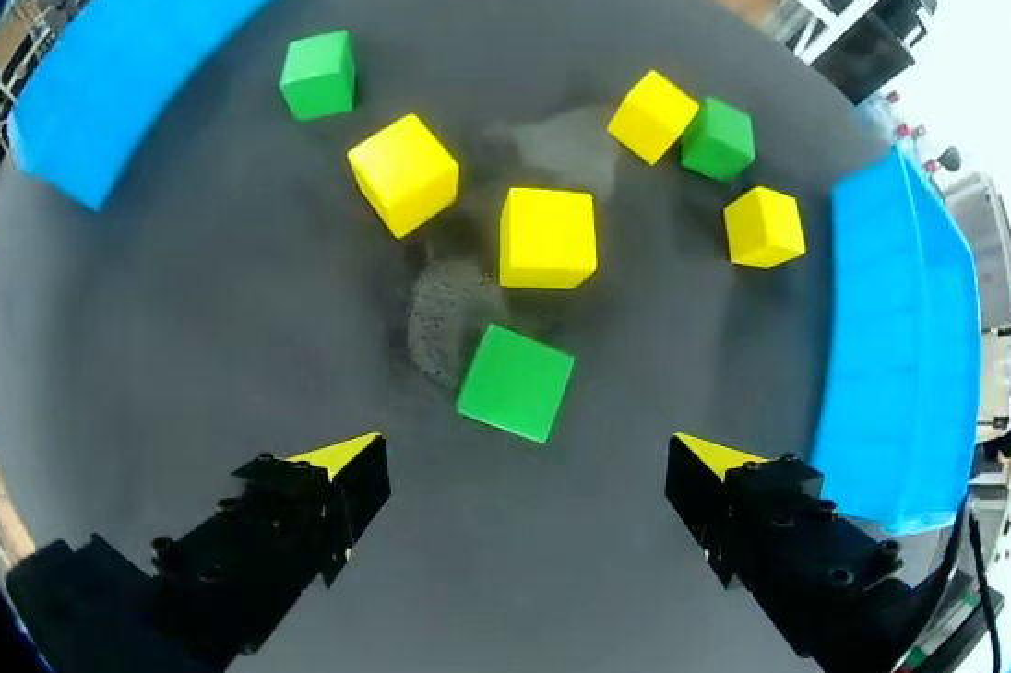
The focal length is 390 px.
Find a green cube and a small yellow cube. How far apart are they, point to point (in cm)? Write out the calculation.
Green cube: pixel (515, 382), depth ≈ 11.8 cm
Small yellow cube: pixel (548, 225), depth ≈ 12.7 cm
Offset across the image ≈ 5.1 cm
Depth offset = 12.7 - 11.8 = 0.9 cm
Distance = sqrt(offset across the image^2 + depth offset^2) = sqrt(5.1^2 + 0.9^2) = 5.2 cm
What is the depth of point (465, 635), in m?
0.117
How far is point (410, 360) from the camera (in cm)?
13.8
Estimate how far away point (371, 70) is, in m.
0.157
